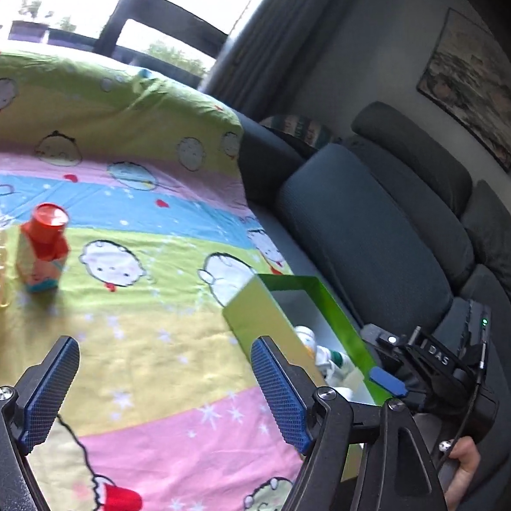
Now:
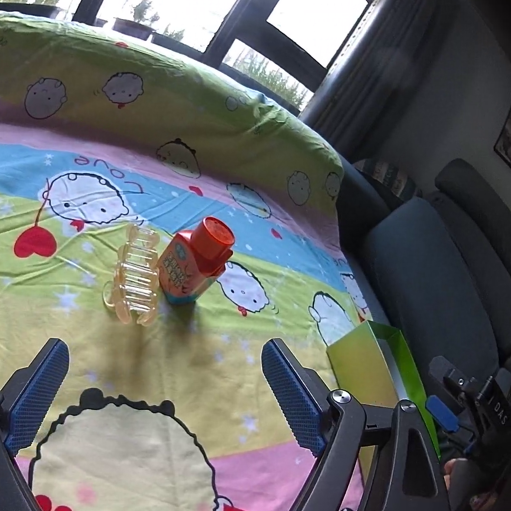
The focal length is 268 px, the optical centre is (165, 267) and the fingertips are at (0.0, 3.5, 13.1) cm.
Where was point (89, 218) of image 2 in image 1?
out of view
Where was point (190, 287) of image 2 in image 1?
[39, 274]
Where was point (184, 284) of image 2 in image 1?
[32, 272]
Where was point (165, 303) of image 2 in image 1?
[25, 293]
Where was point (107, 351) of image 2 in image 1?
out of view
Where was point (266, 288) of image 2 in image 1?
[142, 260]
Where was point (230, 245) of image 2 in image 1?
[64, 225]
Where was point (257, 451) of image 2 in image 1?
[134, 427]
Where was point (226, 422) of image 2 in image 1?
[93, 400]
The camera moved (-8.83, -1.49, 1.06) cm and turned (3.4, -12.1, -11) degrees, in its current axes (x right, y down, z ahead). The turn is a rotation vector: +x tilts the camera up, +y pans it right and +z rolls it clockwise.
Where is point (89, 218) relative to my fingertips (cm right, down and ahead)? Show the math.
In image 1: out of view, so can't triangulate
Depth: about 27.3 cm
Right of the camera: about -8.1 cm
Down from the camera: about -5.2 cm
Offset = (right, down, depth) - fingertips = (-8.1, -5.2, 27.3) - (0.0, 3.5, 13.1) = (-8.1, -8.7, 14.2) cm
Between the fingers? no
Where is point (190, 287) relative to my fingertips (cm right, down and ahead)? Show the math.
In image 1: (39, 274)
Lens distortion: too large to triangulate
Depth: about 23.4 cm
Right of the camera = (x - centre x) * depth / focal length = (190 - 165) * 23.4 / 268 = 2.2 cm
Down from the camera = (y - centre y) * depth / focal length = (287 - 267) * 23.4 / 268 = 1.7 cm
Offset = (right, down, depth) - fingertips = (2.2, 1.7, 23.4) - (0.0, 3.5, 13.1) = (2.2, -1.8, 10.3) cm
Between the fingers? no
